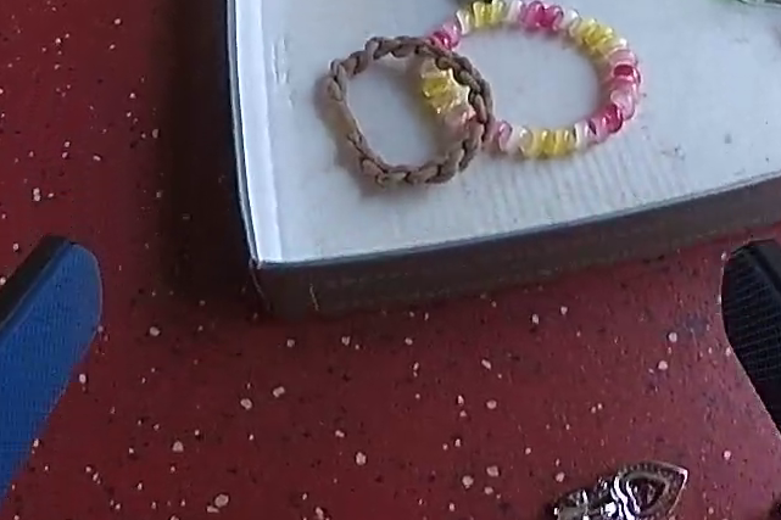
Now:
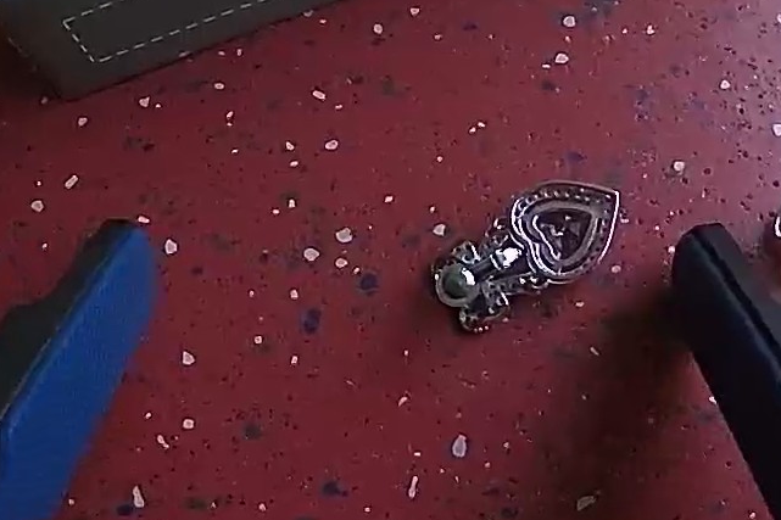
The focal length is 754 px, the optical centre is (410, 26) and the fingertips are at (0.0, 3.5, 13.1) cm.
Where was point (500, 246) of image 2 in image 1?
[601, 499]
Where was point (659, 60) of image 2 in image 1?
[730, 376]
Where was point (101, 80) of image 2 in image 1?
[310, 315]
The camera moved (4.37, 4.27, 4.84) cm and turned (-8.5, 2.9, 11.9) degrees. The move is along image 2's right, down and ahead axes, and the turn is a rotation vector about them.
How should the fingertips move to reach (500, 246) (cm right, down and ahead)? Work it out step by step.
In image 1: (601, 499)
Lens distortion: too large to triangulate
Estimated depth ≈ 12.1 cm
Right of the camera ≈ 1.5 cm
Down from the camera ≈ 3.7 cm
From the fingertips = (right, down, depth) − fingertips = (1.5, 3.7, 12.1) − (0.0, 3.5, 13.1) = (1.5, 0.2, -1.0) cm
Between the fingers? yes
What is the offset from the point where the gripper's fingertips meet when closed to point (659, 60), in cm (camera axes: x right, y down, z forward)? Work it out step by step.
In image 1: (730, 376)
Lens distortion: too large to triangulate
Estimated depth ≈ 14.5 cm
Right of the camera ≈ 5.0 cm
Down from the camera ≈ 0.7 cm
From the fingertips = (right, down, depth) − fingertips = (5.0, 0.7, 14.5) − (0.0, 3.5, 13.1) = (5.0, -2.8, 1.4) cm
Between the fingers? no
